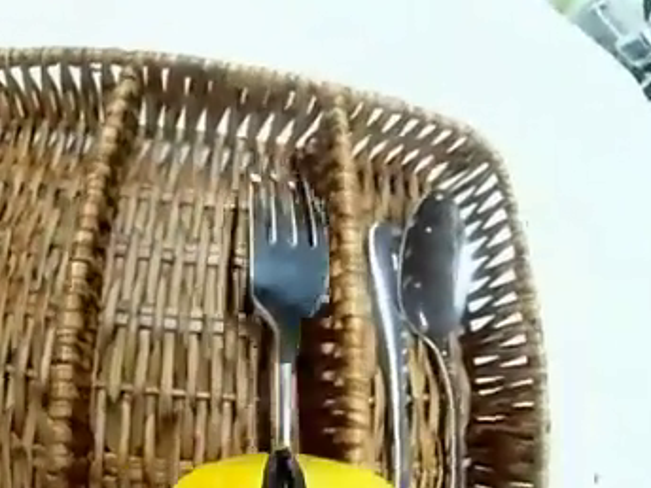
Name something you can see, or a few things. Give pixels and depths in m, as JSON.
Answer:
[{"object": "fork", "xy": [288, 271], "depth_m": 0.135}]

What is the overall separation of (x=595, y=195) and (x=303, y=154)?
0.295m

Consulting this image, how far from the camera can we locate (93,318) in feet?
0.398

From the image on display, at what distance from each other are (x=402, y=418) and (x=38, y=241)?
6.50 inches

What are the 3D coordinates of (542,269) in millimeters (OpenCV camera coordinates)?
(142, 13, 234)

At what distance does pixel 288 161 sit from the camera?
183 millimetres

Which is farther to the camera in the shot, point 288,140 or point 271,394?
point 288,140

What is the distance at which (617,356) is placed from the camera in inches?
9.59

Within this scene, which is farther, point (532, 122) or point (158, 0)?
point (532, 122)

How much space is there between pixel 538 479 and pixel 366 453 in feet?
0.272

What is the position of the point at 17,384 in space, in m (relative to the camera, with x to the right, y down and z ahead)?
(-0.109, 0.048, 0.105)

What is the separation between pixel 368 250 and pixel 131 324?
4.00 inches

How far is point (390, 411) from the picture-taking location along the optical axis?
153 millimetres

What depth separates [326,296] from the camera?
0.442 feet

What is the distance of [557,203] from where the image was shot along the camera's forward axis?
0.274 m

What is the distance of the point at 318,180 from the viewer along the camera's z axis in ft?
0.537

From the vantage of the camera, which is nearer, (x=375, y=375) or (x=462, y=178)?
(x=375, y=375)

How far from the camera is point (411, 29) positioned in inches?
11.55
